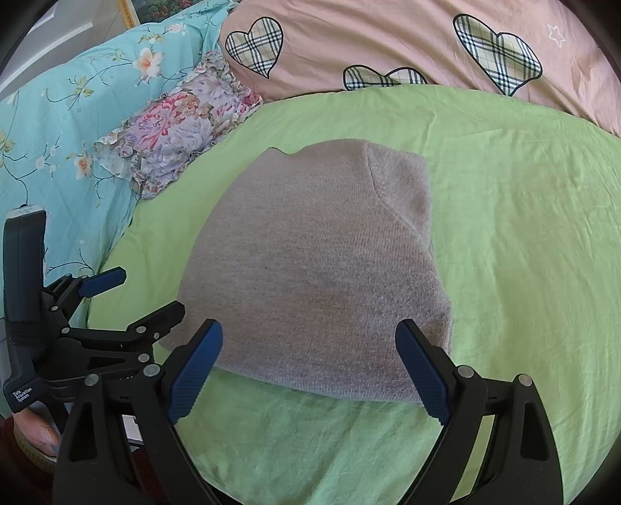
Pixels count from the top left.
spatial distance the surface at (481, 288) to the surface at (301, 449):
19.9 centimeters
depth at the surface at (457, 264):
19.8 centimeters
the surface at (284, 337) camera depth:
14.9 centimeters
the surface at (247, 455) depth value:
13.4 centimeters
